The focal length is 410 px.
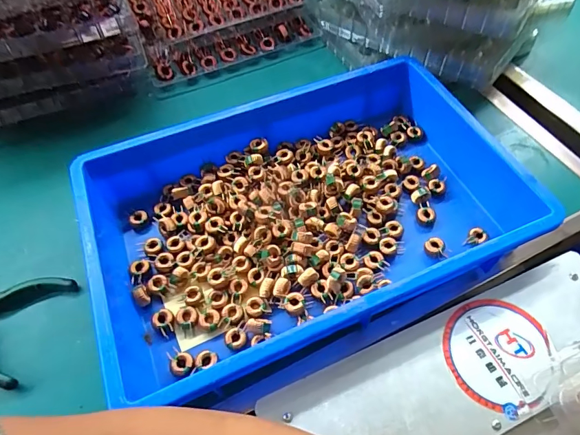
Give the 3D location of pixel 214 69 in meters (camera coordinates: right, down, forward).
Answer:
(-0.116, -0.228, 0.640)

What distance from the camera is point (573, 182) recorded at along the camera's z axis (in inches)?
20.49

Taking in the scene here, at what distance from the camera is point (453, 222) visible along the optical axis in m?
0.46

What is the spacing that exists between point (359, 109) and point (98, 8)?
34.1 centimetres

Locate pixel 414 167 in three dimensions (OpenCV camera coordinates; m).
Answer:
(0.155, -0.062, 0.500)

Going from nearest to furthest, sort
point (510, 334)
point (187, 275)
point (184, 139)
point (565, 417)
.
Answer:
1. point (565, 417)
2. point (510, 334)
3. point (187, 275)
4. point (184, 139)

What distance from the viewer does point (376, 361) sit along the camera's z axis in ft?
1.17

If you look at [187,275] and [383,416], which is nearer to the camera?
[383,416]

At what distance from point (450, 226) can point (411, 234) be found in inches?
1.81

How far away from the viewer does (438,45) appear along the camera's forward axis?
1.865ft

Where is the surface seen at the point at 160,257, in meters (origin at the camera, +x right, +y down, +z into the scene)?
(-0.140, 0.044, 0.456)

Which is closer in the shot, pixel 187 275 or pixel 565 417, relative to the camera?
pixel 565 417

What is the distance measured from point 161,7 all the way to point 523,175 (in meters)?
0.59

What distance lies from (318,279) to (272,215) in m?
0.09

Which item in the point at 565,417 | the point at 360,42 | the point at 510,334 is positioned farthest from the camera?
the point at 360,42

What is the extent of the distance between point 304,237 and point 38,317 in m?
0.29

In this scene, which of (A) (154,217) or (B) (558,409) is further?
(A) (154,217)

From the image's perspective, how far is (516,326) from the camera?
36.2 centimetres

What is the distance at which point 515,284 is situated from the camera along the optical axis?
0.39 meters

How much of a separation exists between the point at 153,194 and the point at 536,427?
1.498 feet

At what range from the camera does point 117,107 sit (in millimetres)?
607

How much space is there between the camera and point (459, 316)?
0.37 m

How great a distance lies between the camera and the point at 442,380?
0.34 m
